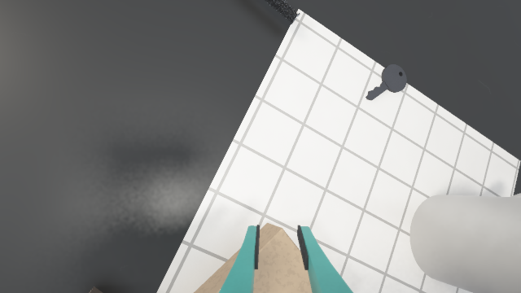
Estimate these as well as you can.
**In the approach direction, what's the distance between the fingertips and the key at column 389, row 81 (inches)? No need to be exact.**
5 in

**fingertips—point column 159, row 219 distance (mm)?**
92 mm

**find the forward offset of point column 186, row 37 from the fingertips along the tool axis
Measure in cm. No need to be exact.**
9 cm

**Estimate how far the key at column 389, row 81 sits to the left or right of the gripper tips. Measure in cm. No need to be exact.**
Right: 10 cm

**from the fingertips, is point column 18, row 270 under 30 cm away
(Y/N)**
Y

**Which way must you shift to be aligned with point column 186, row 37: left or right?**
Left

